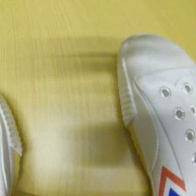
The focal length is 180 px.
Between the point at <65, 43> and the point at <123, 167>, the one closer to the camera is the point at <123, 167>.
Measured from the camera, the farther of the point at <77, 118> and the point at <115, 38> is the point at <115, 38>.
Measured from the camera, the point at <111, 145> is 160mm away.
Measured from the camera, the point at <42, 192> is 135mm away.
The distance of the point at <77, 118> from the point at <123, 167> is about 65mm.
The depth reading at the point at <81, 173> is 146mm.
